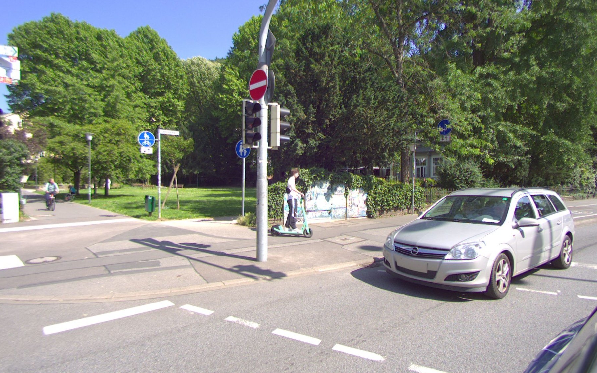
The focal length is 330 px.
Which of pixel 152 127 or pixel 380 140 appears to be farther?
pixel 152 127

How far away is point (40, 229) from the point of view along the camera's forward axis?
10.4m

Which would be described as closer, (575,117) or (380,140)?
(380,140)

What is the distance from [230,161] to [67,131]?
44.1 metres

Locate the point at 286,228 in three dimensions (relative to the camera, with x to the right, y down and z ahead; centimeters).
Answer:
(-34, 113, 918)

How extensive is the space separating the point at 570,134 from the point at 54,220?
28.7 meters

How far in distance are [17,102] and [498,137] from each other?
76180mm

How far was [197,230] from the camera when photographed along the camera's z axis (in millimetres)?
9902

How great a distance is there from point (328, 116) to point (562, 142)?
53.7 feet

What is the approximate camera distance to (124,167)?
90.8 feet

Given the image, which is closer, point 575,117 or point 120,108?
point 575,117

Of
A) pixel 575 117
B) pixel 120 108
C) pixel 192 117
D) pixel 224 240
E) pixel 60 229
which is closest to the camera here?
pixel 224 240

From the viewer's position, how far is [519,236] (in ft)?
16.0

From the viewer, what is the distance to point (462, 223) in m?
5.17

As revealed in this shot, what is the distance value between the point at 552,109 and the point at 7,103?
3001 inches

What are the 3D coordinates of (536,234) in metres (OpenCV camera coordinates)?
(3.72, 0.72, 5.24)

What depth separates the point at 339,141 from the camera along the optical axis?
39.7 feet

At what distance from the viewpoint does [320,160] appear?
502 inches

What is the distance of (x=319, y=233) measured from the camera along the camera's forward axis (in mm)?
9552

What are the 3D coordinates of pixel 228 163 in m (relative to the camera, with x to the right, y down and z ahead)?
(-14.55, -4.74, 68.13)

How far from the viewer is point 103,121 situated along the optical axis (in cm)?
2901

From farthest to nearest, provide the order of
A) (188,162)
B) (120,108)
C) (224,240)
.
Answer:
(188,162), (120,108), (224,240)

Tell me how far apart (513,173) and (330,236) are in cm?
1746
